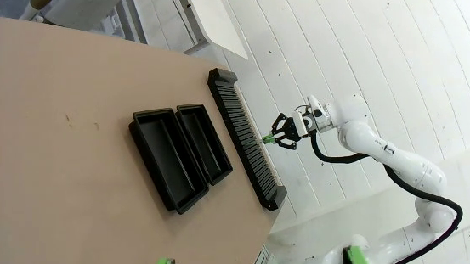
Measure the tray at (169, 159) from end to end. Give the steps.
Actual size: about 19.0 cm
Endpoints: (148, 111), (190, 206)
Size in the image = sqrt((190 - 148)^2 + (206 - 111)^2) = 104 px
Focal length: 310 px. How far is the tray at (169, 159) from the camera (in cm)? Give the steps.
Distance = focal length * actual size / size in the image = 310 * 19.0 / 104 = 56.6 cm
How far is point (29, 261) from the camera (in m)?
0.24
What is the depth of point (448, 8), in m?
1.64
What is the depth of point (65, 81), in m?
0.38
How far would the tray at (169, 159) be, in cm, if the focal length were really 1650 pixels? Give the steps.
Distance = focal length * actual size / size in the image = 1650 * 19.0 / 104 = 301.4 cm
